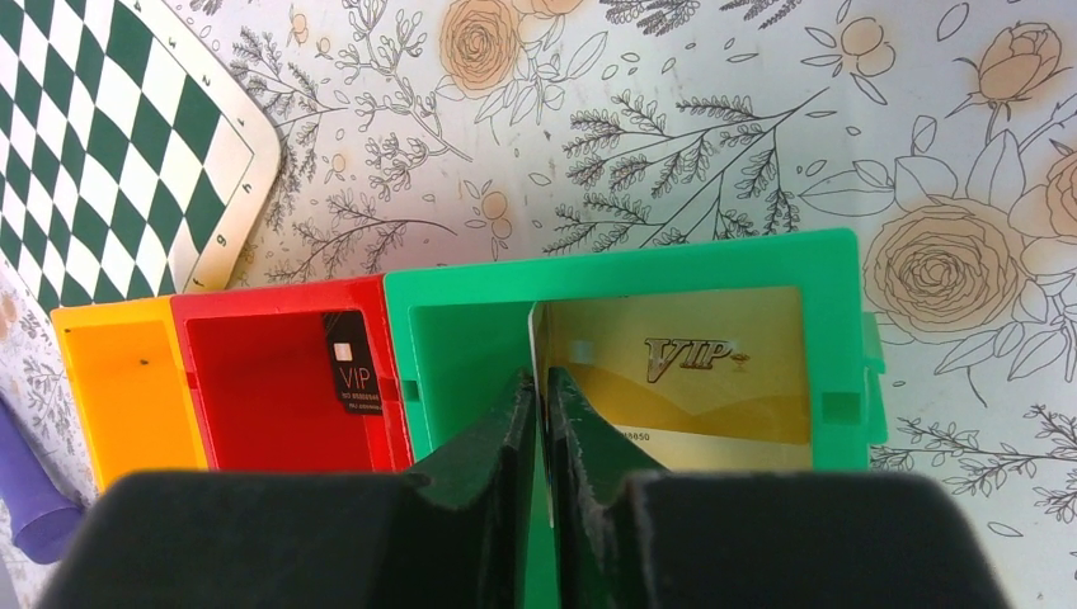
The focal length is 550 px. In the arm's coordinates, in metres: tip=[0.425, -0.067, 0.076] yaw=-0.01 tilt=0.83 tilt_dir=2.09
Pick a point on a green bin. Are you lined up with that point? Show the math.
Green bin: at (622, 260)
Going straight down, the gripper lands at: (605, 342)
Error right in the image ≈ 0.027 m
Error up in the image ≈ 0.033 m
Image right, in the arm's axes = (cos(yaw), sin(yaw)) = (cos(-0.01), sin(-0.01)) = (1.000, -0.010)
Image up, in the arm's axes = (-sin(yaw), cos(yaw)) = (0.010, 1.000)
Move = error right × image right + error up × image up = 0.027 × (1.000, -0.010) + 0.033 × (0.010, 1.000) = (0.027, 0.033) m
Goal = tip + move = (0.425, -0.067) + (0.027, 0.033) = (0.452, -0.034) m
Length of the move = √(0.027² + 0.033²) = 0.043 m
Lined up (within 0.02 m)? 0.043 ≥ 0.02, so no
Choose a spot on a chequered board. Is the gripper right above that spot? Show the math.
Chequered board: at (114, 140)
Going straight down, the gripper lands at: (605, 342)
Error right in the image ≈ -0.363 m
Error up in the image ≈ 0.092 m
Image right, in the arm's axes = (cos(yaw), sin(yaw)) = (cos(-0.01), sin(-0.01)) = (1.000, -0.010)
Image up, in the arm's axes = (-sin(yaw), cos(yaw)) = (0.010, 1.000)
Move = error right × image right + error up × image up = -0.363 × (1.000, -0.010) + 0.092 × (0.010, 1.000) = (-0.362, 0.096) m
Goal = tip + move = (0.425, -0.067) + (-0.362, 0.096) = (0.063, 0.029) m
Length of the move = √((-0.362)² + 0.096²) = 0.375 m
Lined up (within 0.02 m)? 0.375 ≥ 0.02, so no
